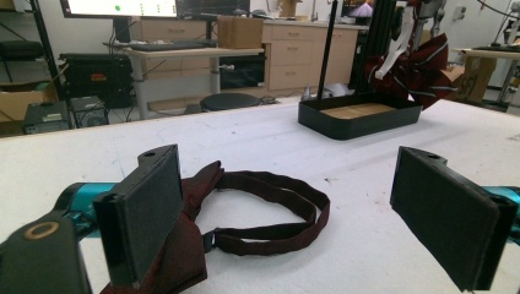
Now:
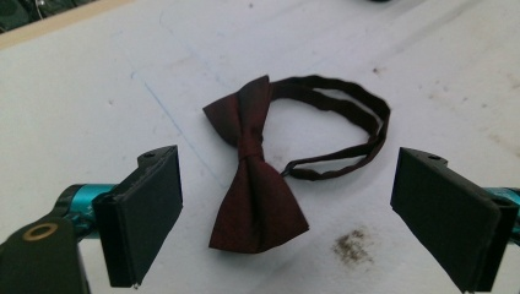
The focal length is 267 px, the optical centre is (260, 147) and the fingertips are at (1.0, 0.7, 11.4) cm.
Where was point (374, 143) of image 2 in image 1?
[309, 224]
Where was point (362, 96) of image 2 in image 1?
[306, 191]
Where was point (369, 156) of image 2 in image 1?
[304, 236]
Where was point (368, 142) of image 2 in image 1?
[303, 222]
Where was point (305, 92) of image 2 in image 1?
[255, 183]
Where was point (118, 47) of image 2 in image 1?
[114, 144]
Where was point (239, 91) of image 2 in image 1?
[195, 175]
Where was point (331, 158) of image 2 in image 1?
[263, 235]
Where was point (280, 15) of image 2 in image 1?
[255, 139]
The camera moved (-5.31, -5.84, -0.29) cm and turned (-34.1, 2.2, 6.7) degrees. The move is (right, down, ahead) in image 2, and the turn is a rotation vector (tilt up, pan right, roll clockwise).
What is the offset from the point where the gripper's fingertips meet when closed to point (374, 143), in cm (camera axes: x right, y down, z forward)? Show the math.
Match in image 1: (309, 224)
Lens distortion: small
Corrected for the turn = (309, 224) rotated by (34.1, -2.2, -6.7) degrees = (298, 55)
Disparity in y = 55 - 143 = -88 px
Pixels from centre = 55 - 147 = -92 px
Depth = (focal length * move down - pixels from centre * move ahead) / disparity = (267 * (-5.84) - (-92) * (-0.29)) / (-88) = (-1559.28 - 26.68) / (-88) = -1585.96 / (-88) = 18.0 cm
Right of the camera = (x - centre x) * depth / focal length = (374 - 260) * 18.0 / 267 = 7.7 cm
Down from the camera = (y - centre y) * depth / focal length = (143 - 147) * 18.0 / 267 = -0.3 cm
Offset = (right, down, depth) - fingertips = (7.7, -0.3, 18.0) - (1.0, 0.7, 11.4) = (6.7, -1.0, 6.6) cm
Between the fingers? no
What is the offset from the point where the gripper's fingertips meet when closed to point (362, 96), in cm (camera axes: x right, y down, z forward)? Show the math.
Match in image 1: (306, 191)
Lens distortion: small
Corrected for the turn = (306, 191) rotated by (34.1, -2.2, -6.7) degrees = (294, 19)
Disparity in y = 19 - 96 = -77 px
Pixels from centre = 19 - 147 = -128 px
Depth = (focal length * move down - pixels from centre * move ahead) / disparity = (267 * (-5.84) - (-128) * (-0.29)) / (-77) = (-1559.28 - 37.12) / (-77) = -1596.4 / (-77) = 20.7 cm
Right of the camera = (x - centre x) * depth / focal length = (362 - 260) * 20.7 / 267 = 7.9 cm
Down from the camera = (y - centre y) * depth / focal length = (96 - 147) * 20.7 / 267 = -4.0 cm
Offset = (right, down, depth) - fingertips = (7.9, -4.0, 20.7) - (1.0, 0.7, 11.4) = (6.9, -4.7, 9.3) cm
Between the fingers? no
